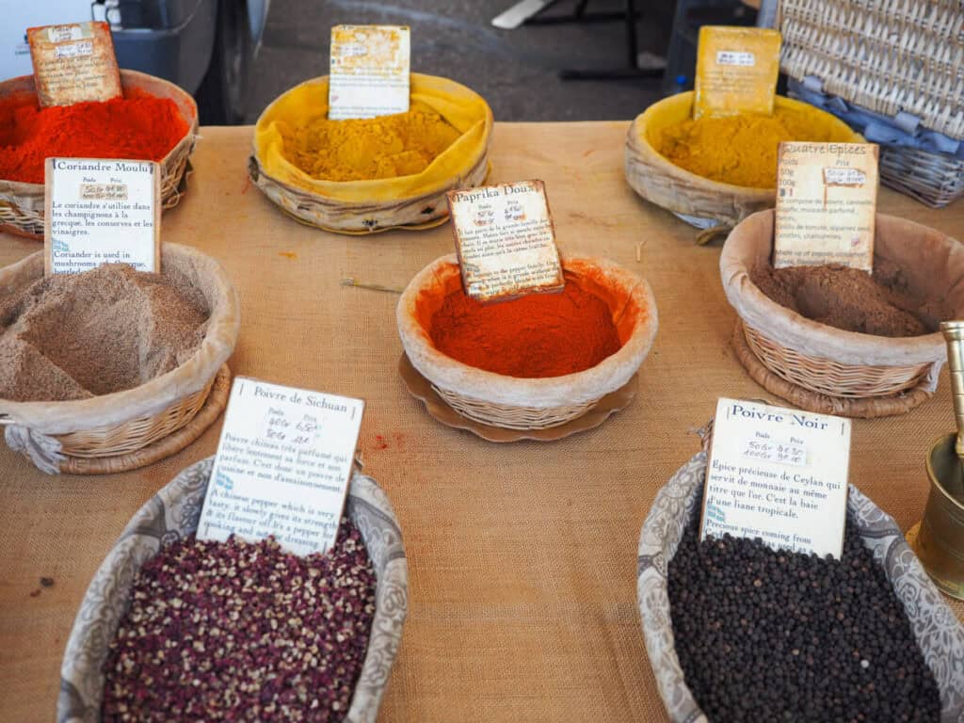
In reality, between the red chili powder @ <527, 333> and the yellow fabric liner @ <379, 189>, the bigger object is the yellow fabric liner.
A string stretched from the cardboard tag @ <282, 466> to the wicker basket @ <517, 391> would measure 0.2 m.
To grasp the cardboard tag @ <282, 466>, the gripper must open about 0.1 m.
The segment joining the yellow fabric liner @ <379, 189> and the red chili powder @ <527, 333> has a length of 0.3 m.
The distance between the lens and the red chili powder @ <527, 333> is 1.3 m.
